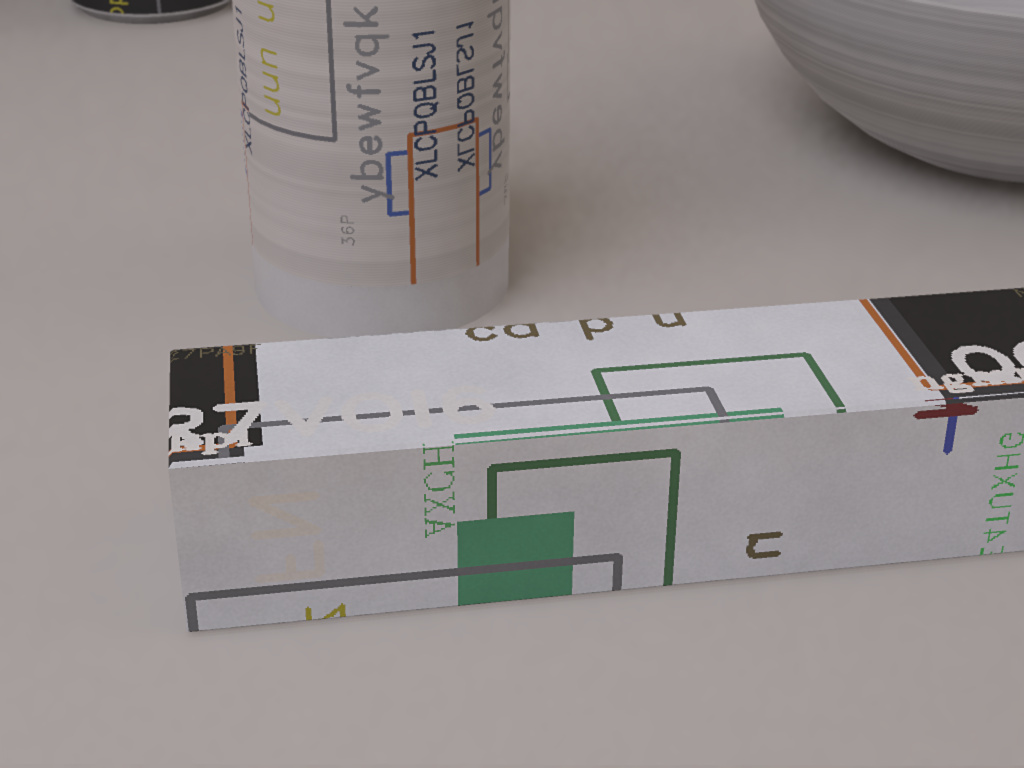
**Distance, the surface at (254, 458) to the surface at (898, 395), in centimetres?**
12.1 cm

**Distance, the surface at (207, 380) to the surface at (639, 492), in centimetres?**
8.5 cm

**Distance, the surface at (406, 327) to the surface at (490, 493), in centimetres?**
11.2 cm

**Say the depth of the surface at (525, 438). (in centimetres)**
31.0 cm

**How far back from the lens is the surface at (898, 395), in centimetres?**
32.3 cm

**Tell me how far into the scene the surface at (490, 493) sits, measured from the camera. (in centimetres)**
31.5 cm

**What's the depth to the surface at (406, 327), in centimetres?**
41.9 cm

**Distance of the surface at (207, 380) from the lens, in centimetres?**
32.6 cm

